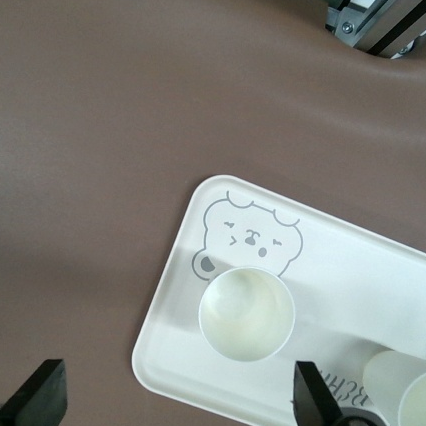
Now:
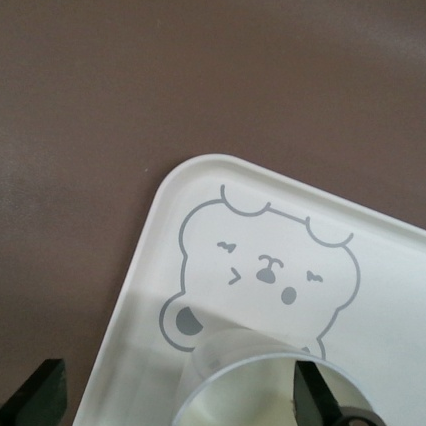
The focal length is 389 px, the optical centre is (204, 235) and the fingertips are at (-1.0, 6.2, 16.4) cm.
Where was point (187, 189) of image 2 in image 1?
[208, 192]
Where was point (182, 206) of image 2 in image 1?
[205, 202]
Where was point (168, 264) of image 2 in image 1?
[197, 233]
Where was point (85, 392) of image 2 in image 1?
[152, 300]
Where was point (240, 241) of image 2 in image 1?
[236, 222]
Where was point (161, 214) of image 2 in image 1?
[194, 206]
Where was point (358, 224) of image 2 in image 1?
[302, 214]
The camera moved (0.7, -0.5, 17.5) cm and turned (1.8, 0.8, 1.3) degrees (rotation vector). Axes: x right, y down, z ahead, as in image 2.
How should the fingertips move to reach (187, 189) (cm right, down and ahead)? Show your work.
Same point in image 1: (208, 192)
Lens distortion: small
Corrected for the turn = (208, 192) rotated by (-1.8, -0.8, -1.3) degrees = (202, 204)
Parallax in x = 202 - 187 = 15 px
Pixels from centre = 202 - 204 = -2 px
Depth = (focal length * move right - pixels from centre * move ahead) / parallax = (389 * 0.7 - (-2) * 17.5) / 15 = (272.3 - (-35)) / 15 = 307.3 / 15 = 20.5 cm
Right of the camera = (x - centre x) * depth / focal length = (187 - 204) * 20.5 / 389 = -0.9 cm
Down from the camera = (y - centre y) * depth / focal length = (189 - 235) * 20.5 / 389 = -2.4 cm
Offset = (right, down, depth) - fingertips = (-0.9, -2.4, 20.5) - (-1.0, 6.2, 16.4) = (0.1, -8.6, 4.1) cm
If I closed now, would that point be between the fingertips? no
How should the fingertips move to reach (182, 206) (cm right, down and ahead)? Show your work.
Same point in image 1: (205, 202)
Lens distortion: small
Corrected for the turn = (205, 202) rotated by (-1.8, -0.8, -1.3) degrees = (199, 214)
Parallax in x = 199 - 182 = 17 px
Pixels from centre = 199 - 204 = -5 px
Depth = (focal length * move right - pixels from centre * move ahead) / parallax = (389 * 0.7 - (-5) * 17.5) / 17 = (272.3 - (-87.5)) / 17 = 359.8 / 17 = 21.2 cm
Right of the camera = (x - centre x) * depth / focal length = (182 - 204) * 21.2 / 389 = -1.2 cm
Down from the camera = (y - centre y) * depth / focal length = (206 - 235) * 21.2 / 389 = -1.6 cm
Offset = (right, down, depth) - fingertips = (-1.2, -1.6, 21.2) - (-1.0, 6.2, 16.4) = (-0.2, -7.8, 4.8) cm
If I closed now, would that point be between the fingertips? no
